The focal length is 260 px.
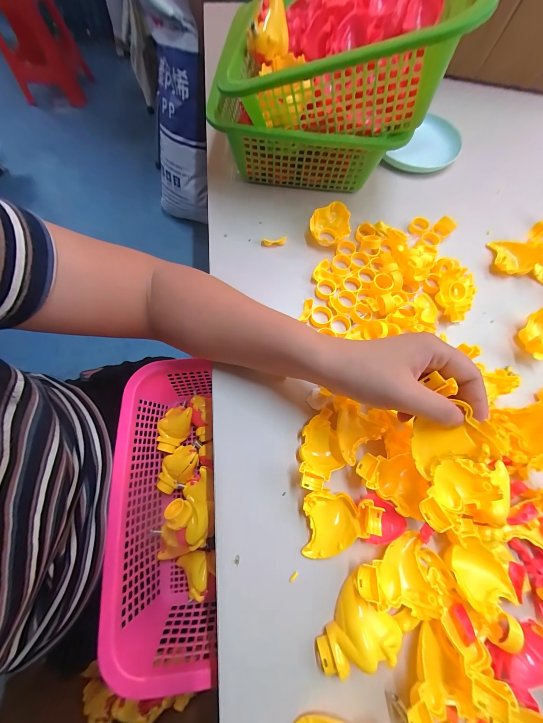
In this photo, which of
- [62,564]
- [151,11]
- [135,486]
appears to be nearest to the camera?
[62,564]

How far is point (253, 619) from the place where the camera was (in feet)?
0.713

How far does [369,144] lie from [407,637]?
505 millimetres

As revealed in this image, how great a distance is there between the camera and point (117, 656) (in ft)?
0.852

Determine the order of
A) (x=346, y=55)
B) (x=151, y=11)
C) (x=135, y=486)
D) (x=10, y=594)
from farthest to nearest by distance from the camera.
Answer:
(x=151, y=11)
(x=135, y=486)
(x=346, y=55)
(x=10, y=594)

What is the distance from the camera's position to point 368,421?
0.893ft

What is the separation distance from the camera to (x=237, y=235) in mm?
366

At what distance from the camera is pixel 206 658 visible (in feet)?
0.895

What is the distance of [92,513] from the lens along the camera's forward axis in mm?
295

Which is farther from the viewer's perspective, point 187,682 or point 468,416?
point 187,682

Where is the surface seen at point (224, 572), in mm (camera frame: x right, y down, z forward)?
(-42, 187, 228)

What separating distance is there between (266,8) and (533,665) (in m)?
0.690

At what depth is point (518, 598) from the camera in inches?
8.78

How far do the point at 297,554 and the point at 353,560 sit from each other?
5.1cm

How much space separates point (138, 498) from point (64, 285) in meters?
0.271

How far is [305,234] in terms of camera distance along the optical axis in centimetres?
37.1

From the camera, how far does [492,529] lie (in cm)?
23.0

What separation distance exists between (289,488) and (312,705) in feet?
0.493

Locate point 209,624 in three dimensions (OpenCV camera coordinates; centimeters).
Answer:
(-7.5, 32.1, 31.4)

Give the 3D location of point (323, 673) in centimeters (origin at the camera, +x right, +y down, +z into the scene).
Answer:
(4.2, 24.9, 20.6)

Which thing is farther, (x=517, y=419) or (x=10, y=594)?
(x=517, y=419)

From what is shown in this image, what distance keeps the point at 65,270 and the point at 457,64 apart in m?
0.766
